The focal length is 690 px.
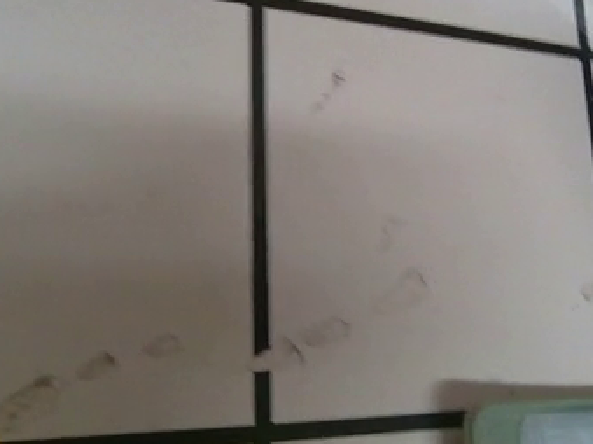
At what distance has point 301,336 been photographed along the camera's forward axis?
0.501 feet

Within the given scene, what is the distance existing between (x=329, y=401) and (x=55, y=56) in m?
0.09

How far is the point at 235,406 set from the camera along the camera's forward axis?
0.14 metres

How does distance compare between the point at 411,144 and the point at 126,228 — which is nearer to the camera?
the point at 126,228

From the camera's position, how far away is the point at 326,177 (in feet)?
0.53

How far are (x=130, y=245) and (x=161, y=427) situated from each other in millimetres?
37

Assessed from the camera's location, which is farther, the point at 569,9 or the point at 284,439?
the point at 569,9

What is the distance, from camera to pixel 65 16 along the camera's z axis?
0.493ft

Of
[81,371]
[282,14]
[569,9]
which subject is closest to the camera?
[81,371]

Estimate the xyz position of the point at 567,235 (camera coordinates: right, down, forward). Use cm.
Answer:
(7.3, 0.4, 18.2)

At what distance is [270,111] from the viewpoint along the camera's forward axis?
0.529ft

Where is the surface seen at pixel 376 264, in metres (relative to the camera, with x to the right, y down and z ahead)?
(0.019, 0.010, 0.162)

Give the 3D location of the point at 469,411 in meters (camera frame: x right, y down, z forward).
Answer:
(0.041, 0.045, 0.162)

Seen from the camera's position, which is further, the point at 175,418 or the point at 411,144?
the point at 411,144

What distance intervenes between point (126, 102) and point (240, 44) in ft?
0.10

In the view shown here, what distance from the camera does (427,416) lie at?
0.520 ft

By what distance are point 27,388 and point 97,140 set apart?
0.05m

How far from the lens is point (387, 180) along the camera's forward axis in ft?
0.55

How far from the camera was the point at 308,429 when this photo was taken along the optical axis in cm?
14.9

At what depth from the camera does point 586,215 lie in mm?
186

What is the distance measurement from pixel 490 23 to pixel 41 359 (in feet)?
0.46

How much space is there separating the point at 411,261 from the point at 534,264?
36 mm

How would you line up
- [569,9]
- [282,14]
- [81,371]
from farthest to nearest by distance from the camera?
[569,9] > [282,14] > [81,371]
